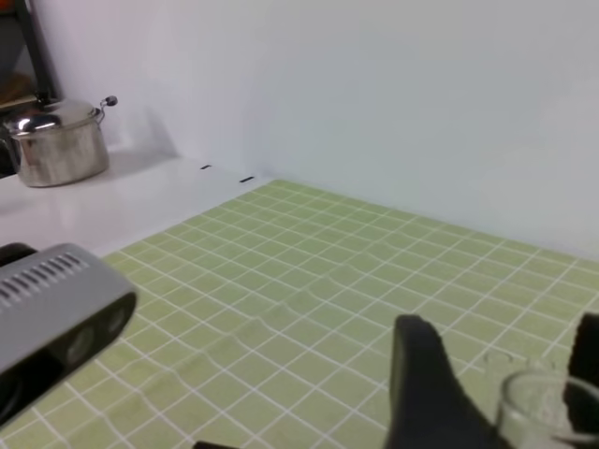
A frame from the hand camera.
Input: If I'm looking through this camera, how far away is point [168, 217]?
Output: The depth is 993 mm.
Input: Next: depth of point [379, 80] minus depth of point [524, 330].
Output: Around 241 mm deeper.
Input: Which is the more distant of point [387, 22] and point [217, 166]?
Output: Point [217, 166] is further away.
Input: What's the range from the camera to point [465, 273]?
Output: Roughly 703 mm.
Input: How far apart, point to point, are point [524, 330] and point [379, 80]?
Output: Roughly 420 mm.
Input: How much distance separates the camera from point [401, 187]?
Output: I'd say 883 mm.
